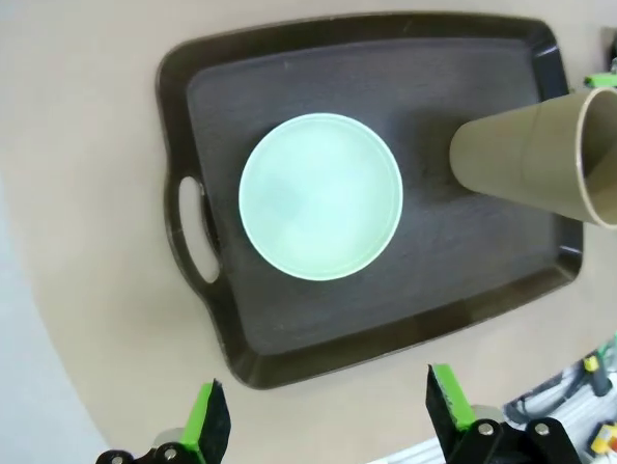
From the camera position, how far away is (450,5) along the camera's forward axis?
0.305 m

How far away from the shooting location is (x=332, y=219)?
0.294 meters

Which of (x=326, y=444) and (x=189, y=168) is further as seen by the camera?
(x=326, y=444)

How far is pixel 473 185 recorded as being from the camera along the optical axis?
31.3cm

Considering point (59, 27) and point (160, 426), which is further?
point (160, 426)

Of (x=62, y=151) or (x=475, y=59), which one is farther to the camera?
(x=475, y=59)

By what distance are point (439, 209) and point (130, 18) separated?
32.2 centimetres

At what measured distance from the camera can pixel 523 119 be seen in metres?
0.226

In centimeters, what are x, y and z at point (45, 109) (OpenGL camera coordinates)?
(-20.8, 9.9, -23.6)

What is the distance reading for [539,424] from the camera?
0.084 metres

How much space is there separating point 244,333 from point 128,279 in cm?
10.9

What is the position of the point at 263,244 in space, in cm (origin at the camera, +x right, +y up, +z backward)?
(-3.4, -0.9, -28.2)

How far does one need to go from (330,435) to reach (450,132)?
13.29 inches

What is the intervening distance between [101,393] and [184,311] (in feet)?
0.400

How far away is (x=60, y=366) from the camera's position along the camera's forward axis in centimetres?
27.5

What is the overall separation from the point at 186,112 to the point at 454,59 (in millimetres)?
253

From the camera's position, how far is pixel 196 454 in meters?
0.090

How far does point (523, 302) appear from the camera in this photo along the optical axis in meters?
0.385

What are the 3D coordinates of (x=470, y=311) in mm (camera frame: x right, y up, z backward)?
(170, -83, -365)

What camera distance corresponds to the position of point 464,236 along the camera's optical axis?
0.361 m
